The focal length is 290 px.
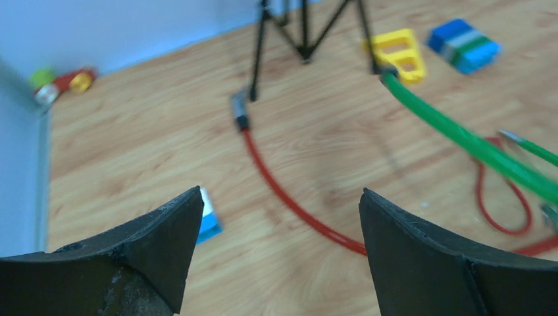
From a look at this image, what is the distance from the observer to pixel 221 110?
0.502m

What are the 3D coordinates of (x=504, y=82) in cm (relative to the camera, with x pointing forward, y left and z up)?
(47.3, -37.0, 13.1)

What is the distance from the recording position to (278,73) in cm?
53.3

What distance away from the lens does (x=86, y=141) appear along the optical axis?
19.62 inches

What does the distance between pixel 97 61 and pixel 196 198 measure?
601 millimetres

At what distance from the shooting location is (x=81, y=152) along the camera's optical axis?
19.19 inches

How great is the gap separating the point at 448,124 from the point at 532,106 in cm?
37.4

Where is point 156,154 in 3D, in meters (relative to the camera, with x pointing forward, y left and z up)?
(0.470, 0.212, 0.011)

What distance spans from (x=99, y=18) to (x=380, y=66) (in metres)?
0.518

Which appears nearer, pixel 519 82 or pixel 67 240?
pixel 67 240

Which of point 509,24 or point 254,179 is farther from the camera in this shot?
point 509,24

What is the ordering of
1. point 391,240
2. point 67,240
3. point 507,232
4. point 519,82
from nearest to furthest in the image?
point 391,240, point 507,232, point 67,240, point 519,82

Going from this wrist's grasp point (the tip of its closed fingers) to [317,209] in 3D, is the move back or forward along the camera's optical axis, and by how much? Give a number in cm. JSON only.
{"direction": "forward", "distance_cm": 24.8}

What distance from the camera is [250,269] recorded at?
36.7 centimetres

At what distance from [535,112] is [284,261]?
44.9 cm

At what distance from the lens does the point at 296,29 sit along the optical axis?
589mm

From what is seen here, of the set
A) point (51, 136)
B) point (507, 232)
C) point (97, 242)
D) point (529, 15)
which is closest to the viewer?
point (97, 242)

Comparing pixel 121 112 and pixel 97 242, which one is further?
pixel 121 112

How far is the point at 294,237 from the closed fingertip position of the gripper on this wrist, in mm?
249

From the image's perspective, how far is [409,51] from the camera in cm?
50.6

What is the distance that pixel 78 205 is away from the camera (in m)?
0.437

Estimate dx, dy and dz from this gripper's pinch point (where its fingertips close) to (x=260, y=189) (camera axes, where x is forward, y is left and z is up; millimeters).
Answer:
(272, 34, -25)

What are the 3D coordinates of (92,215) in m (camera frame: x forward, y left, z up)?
(0.427, 0.291, -0.083)

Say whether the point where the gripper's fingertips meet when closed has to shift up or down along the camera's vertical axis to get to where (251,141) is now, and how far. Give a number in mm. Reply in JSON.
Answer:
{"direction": "up", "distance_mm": 49}

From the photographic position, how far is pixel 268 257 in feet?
1.223

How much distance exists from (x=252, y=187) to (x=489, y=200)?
32.8 centimetres

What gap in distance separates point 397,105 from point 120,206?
46.8 cm
